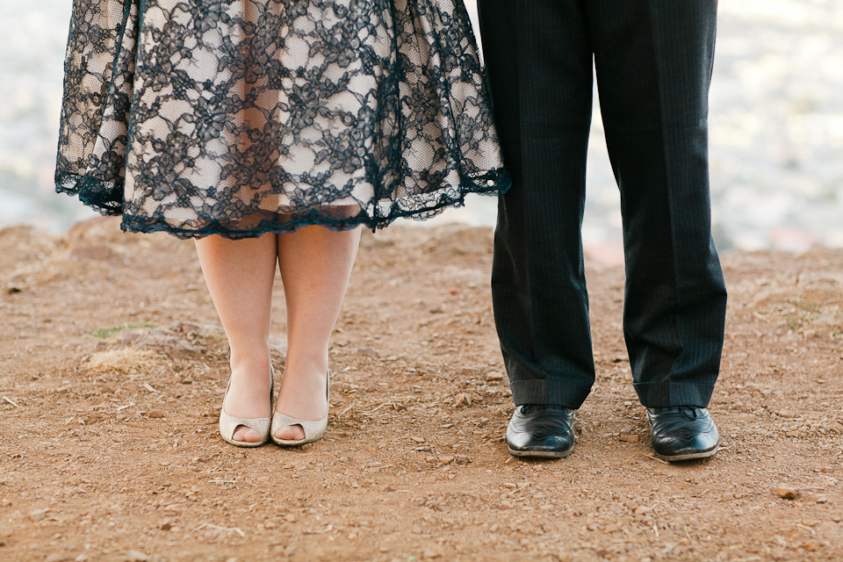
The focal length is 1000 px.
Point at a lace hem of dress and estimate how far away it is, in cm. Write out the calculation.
Pixel: (291, 220)
Edge pixels: (59, 189), (508, 185)
Apparent span = √((508 - 59)² + (189 - 185)²) = 449 px
Actual span ≈ 70.9 cm
Depth = focal length × actual span / apparent span = 1000 × 70.9 / 449 = 157.9 cm
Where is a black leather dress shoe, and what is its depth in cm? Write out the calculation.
Pixel: (541, 431)
Edge pixels: (507, 434), (572, 428)
Apparent span = √((572 - 507)² + (434 - 428)²) = 65 px
Actual span ≈ 10.9 cm
Depth = focal length × actual span / apparent span = 1000 × 10.9 / 65 = 167.7 cm
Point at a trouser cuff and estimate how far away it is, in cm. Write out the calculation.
Pixel: (545, 389)
Edge pixels: (509, 381), (587, 396)
Apparent span = √((587 - 509)² + (396 - 381)²) = 79 px
Actual span ≈ 13.2 cm
Depth = focal length × actual span / apparent span = 1000 × 13.2 / 79 = 167.1 cm
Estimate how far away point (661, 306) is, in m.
1.625
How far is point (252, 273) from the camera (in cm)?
165.1
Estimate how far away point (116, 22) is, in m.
1.575
